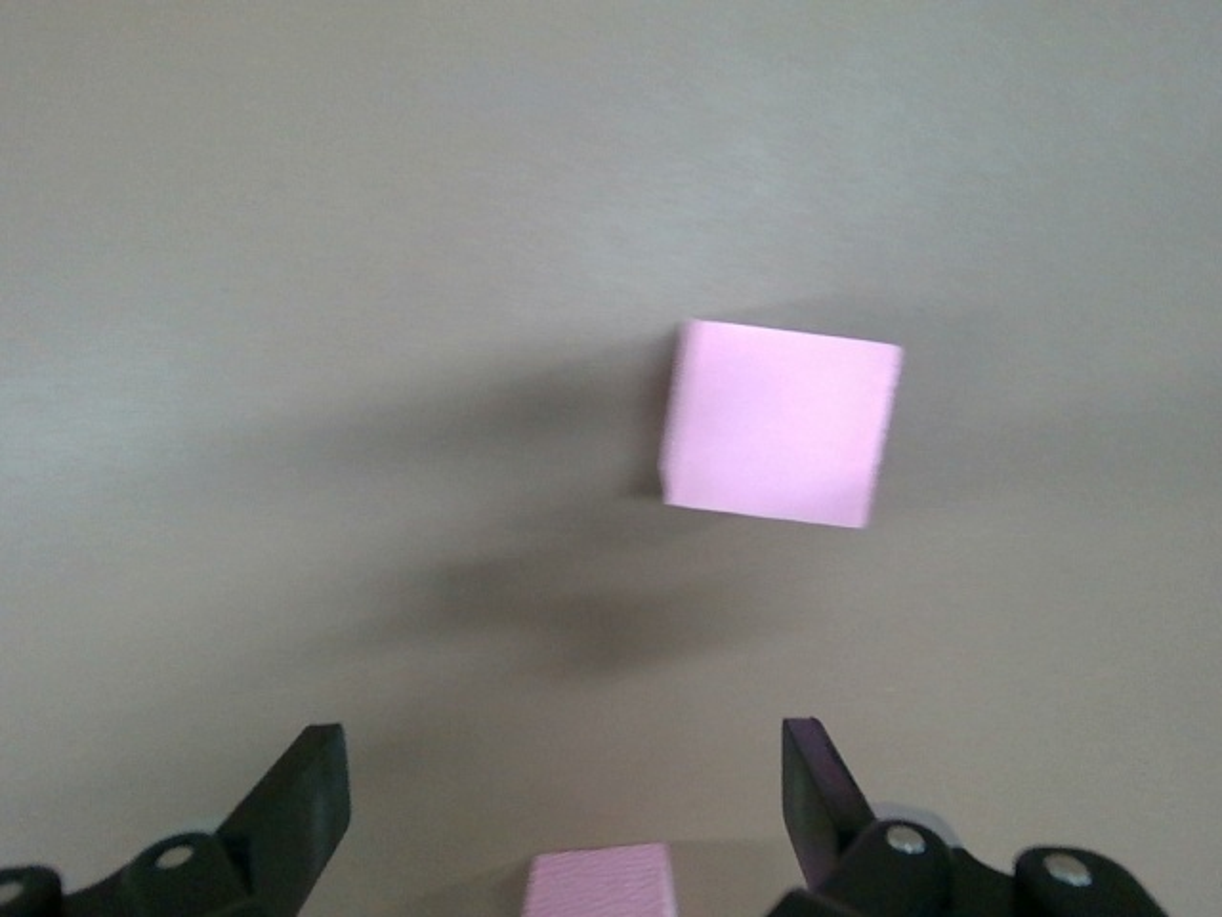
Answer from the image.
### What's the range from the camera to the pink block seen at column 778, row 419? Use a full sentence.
The estimated depth of the pink block seen at column 778, row 419 from the camera is 239 mm.

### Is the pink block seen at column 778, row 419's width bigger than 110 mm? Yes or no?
no

